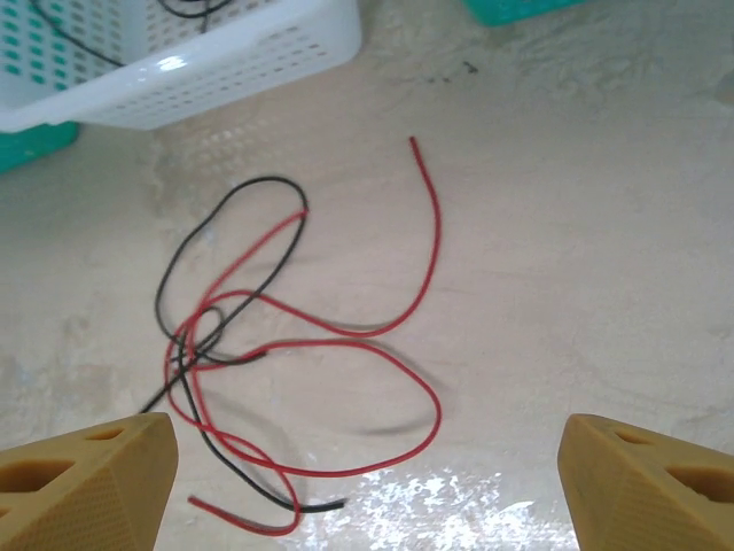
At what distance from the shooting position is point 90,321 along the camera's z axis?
37.1cm

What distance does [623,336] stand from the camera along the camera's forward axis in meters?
0.242

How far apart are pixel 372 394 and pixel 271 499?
0.101 metres

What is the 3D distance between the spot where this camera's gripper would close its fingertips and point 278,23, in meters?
0.194

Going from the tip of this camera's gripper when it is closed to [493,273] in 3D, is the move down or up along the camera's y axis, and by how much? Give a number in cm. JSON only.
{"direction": "up", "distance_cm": 3.3}

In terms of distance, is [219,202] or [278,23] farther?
[219,202]

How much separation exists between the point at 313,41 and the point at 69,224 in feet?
0.915

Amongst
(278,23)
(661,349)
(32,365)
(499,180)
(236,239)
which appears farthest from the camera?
(32,365)

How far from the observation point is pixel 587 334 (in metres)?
0.248

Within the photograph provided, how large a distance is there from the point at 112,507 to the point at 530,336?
229 millimetres

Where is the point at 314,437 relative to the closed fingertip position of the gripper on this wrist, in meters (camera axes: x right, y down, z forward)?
(-0.033, 0.074, 0.202)

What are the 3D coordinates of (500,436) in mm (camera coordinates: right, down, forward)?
(78, 94, 258)

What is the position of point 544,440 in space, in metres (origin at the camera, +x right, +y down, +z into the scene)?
(0.100, 0.093, 0.250)

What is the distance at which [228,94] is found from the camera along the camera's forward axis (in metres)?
0.316

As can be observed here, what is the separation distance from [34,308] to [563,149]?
1.441 feet

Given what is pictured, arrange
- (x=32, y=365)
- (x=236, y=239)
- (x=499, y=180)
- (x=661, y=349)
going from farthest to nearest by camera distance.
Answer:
1. (x=32, y=365)
2. (x=236, y=239)
3. (x=499, y=180)
4. (x=661, y=349)

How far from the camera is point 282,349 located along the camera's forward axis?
1.015 feet

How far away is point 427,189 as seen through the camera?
286 millimetres

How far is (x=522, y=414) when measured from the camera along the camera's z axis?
255 millimetres

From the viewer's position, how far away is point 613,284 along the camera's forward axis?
9.68 inches

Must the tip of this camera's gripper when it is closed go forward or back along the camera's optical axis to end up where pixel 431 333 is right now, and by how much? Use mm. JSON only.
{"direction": "forward", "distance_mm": 183}

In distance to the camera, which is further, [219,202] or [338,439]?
[219,202]

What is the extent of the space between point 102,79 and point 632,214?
0.978ft

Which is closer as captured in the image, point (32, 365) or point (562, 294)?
point (562, 294)

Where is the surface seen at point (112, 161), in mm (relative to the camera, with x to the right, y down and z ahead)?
(-213, -94, 380)

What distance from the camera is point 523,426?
0.254m

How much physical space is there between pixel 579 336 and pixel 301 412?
0.587ft
